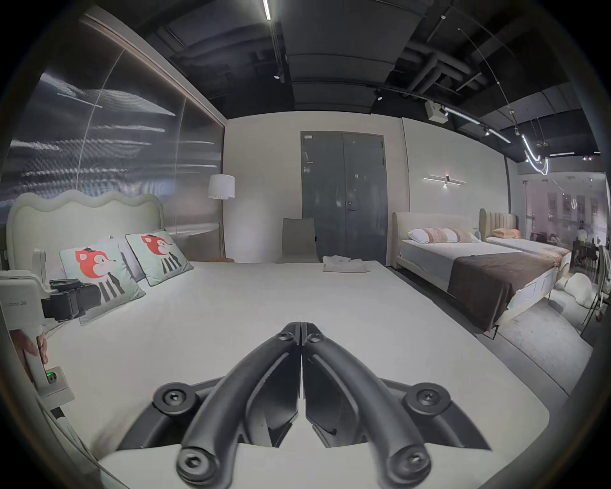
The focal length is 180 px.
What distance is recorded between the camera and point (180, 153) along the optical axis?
1.673 metres

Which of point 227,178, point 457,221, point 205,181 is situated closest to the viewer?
point 227,178

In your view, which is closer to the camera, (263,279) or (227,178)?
(263,279)

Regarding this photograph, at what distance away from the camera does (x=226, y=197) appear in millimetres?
2219

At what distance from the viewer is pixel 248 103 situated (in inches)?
101.32

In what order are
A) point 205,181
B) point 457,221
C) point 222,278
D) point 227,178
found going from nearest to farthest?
point 222,278
point 227,178
point 205,181
point 457,221

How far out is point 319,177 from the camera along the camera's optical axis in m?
2.802

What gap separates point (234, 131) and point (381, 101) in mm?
2795

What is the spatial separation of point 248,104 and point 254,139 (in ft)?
2.654

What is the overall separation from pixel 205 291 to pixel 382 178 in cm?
302.3

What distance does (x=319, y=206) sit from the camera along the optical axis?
2.875 meters

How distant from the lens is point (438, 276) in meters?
1.644

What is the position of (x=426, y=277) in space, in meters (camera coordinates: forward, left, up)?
(1.896, -1.491, -0.396)

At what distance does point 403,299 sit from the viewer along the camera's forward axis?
2.334 ft

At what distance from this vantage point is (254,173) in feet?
9.121

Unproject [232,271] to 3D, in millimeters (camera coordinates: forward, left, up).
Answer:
(1196, 509, -178)

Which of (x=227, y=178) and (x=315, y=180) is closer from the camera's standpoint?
(x=227, y=178)

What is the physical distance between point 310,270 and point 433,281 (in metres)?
1.551

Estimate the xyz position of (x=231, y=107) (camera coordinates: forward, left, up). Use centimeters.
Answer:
(259.2, 140.9, 262.2)

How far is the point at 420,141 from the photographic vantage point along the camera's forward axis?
8.520 ft

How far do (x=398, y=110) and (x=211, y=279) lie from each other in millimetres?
3980

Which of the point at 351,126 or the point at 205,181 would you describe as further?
the point at 351,126

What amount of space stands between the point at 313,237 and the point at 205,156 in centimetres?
203.7
